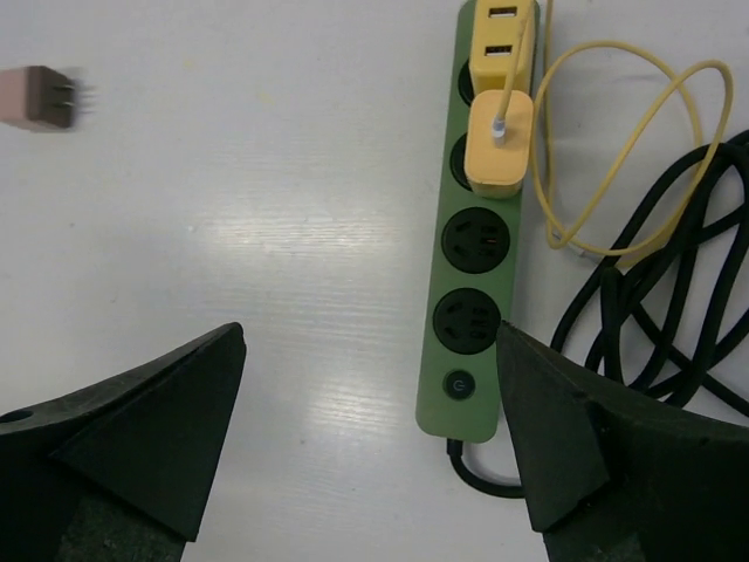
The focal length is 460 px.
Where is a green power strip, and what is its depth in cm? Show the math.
Position in the image: (474, 234)
Edges: (436, 217), (519, 226)
Size in the image = √((519 - 436)² + (226 - 217)²) = 83 px
True size ≈ 4.5 cm
Distance = focal length · true size / size in the image = 460 · 4.5 / 83 = 24.9 cm
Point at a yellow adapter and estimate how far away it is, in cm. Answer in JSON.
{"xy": [503, 35], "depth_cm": 20.6}
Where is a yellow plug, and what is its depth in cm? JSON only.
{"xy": [500, 148], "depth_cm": 20.5}
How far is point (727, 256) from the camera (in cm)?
22.9
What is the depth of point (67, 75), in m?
0.358
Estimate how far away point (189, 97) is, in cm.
33.2
